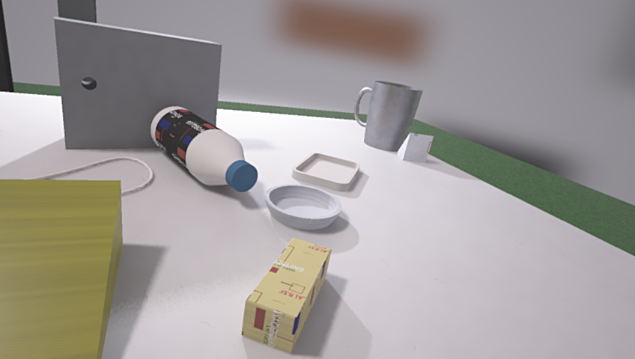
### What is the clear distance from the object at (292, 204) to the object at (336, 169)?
1.8in

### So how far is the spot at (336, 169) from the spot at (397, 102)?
8.3in

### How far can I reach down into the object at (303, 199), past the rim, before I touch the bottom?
0.5in

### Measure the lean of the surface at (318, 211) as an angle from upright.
90°

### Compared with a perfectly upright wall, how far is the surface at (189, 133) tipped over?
46°

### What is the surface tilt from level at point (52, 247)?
19°

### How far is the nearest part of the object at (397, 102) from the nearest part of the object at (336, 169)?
6.1in

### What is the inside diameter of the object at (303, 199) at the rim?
2.8in

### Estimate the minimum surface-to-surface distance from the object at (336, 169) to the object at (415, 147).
5.3in

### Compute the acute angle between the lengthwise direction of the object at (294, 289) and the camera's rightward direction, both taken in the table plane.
74°

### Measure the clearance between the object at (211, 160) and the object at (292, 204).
0.5in

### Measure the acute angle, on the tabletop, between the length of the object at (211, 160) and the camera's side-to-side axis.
47°

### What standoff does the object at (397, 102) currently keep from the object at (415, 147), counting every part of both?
0.5in

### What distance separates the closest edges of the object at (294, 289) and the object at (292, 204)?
2.1in

